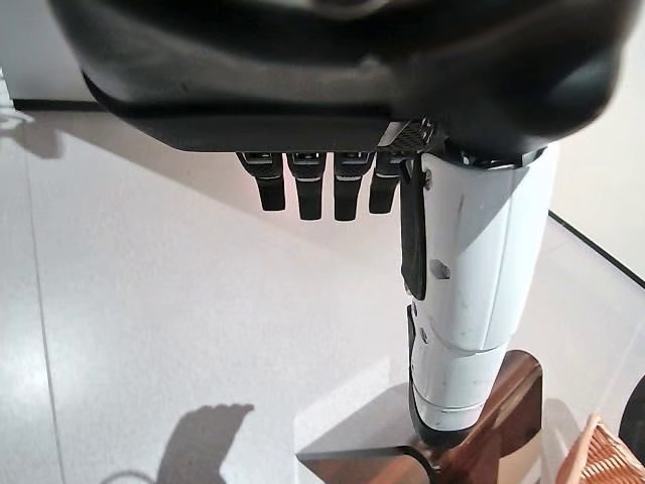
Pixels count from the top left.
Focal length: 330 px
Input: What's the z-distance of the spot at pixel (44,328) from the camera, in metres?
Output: Roughly 0.629 m.
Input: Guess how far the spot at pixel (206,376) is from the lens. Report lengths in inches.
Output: It's 26.1 in away.
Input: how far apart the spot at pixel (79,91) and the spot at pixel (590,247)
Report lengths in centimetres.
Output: That's roughly 228.0 cm.
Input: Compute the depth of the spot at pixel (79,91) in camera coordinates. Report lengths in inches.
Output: It's roughly 42.2 in from the lens.
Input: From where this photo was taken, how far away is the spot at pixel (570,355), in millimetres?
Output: That's 1081 mm.
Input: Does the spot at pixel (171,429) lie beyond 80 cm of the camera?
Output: Nope.
